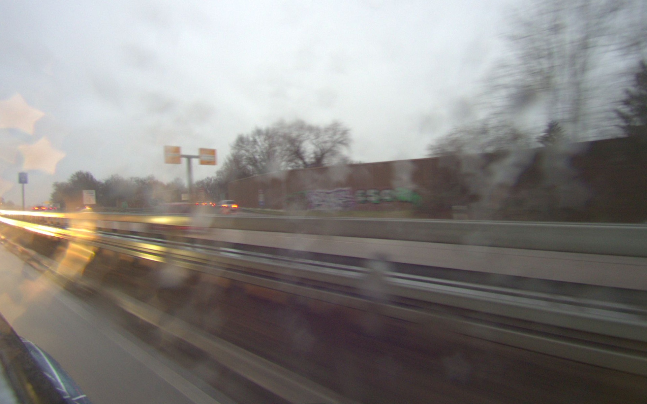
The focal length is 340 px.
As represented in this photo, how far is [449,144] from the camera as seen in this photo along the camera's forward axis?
24000 mm

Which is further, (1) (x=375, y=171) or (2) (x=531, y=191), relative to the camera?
(1) (x=375, y=171)

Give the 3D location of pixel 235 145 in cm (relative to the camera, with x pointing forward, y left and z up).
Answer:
(6163, 1523, 984)

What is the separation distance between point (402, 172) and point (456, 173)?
22.5 ft

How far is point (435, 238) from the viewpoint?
2.83m

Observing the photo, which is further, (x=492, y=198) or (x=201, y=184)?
(x=201, y=184)

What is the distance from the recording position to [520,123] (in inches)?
896

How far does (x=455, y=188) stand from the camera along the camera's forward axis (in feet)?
93.6

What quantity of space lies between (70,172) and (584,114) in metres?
30.9

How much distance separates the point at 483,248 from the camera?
2.57m

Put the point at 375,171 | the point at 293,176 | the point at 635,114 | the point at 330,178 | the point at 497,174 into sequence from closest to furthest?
the point at 635,114 < the point at 497,174 < the point at 375,171 < the point at 330,178 < the point at 293,176

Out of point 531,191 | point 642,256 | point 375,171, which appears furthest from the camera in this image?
point 375,171

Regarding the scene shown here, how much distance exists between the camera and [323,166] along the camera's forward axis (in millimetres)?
39582

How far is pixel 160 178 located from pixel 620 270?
3884cm

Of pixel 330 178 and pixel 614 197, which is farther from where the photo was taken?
pixel 330 178

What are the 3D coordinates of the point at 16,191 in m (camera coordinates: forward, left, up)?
(19.63, 17.62, 0.56)

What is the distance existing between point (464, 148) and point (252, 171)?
1756 inches

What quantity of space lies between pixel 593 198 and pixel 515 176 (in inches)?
217

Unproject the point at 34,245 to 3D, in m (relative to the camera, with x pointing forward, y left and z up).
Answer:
(13.04, 11.03, -1.69)

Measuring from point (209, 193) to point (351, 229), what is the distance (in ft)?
131

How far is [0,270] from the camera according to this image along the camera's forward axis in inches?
328

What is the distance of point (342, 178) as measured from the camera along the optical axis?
118 ft

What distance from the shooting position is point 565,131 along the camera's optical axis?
1997 cm
